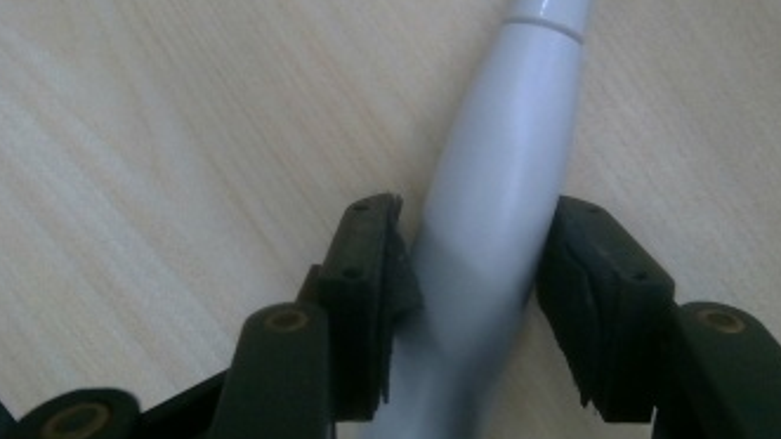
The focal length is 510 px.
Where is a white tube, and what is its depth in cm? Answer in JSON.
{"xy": [503, 164], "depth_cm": 8.5}
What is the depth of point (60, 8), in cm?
11.2
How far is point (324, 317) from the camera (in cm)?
6.9
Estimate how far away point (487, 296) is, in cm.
8.7
